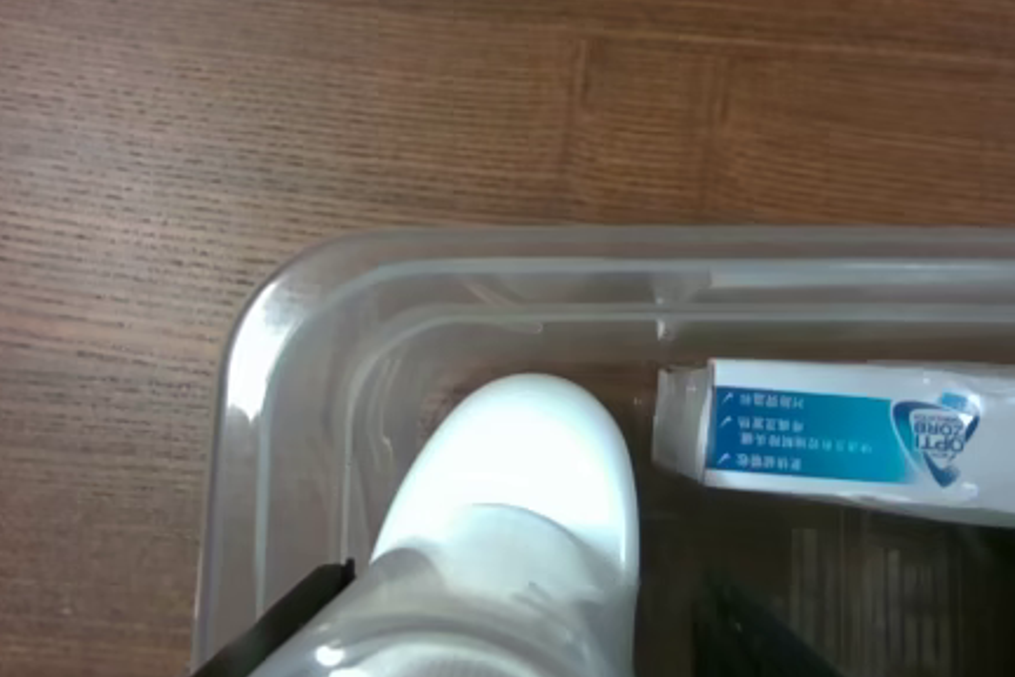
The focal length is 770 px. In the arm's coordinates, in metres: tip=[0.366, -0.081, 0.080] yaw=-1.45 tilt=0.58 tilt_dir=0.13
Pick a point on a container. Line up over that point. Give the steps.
Container: pixel (400, 316)
Where the gripper would land: (526, 519)
Gap right in the picture ≈ -0.031 m
Gap up in the picture ≈ 0.049 m
Picture right, in the arm's axes = (cos(yaw), sin(yaw)) = (cos(-1.45), sin(-1.45)) = (0.121, -0.993)
Picture up, in the arm's axes = (-sin(yaw), cos(yaw)) = (0.993, 0.121)
Move = gap right * picture right + gap up * picture up = -0.031 * (0.121, -0.993) + 0.049 * (0.993, 0.121) = (0.045, 0.037) m
New position = tip + move = (0.366, -0.081) + (0.045, 0.037) = (0.411, -0.044) m
Length of the move = sqrt(0.045^2 + 0.037^2) = 0.058 m
Already lined up (within 0.02 m)? 0.058 >= 0.02, so no
